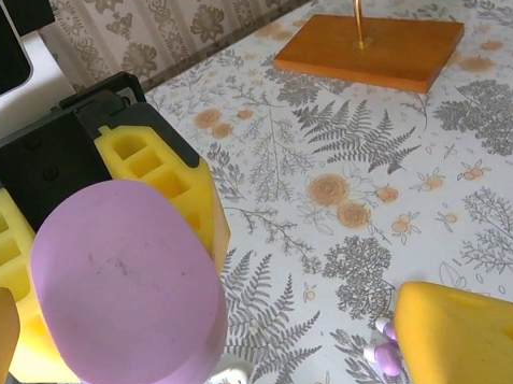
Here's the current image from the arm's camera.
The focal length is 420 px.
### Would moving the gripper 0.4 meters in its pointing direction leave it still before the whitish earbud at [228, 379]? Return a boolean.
False

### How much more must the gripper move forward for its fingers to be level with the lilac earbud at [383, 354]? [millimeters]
137

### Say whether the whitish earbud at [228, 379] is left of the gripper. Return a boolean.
False

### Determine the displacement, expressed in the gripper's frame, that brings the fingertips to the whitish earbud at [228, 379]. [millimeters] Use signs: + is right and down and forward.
(22, 236, 152)

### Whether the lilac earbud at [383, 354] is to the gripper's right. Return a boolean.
True

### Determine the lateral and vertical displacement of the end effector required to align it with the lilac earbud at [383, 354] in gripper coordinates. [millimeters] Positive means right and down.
(131, 191)

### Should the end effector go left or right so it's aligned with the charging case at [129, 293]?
left

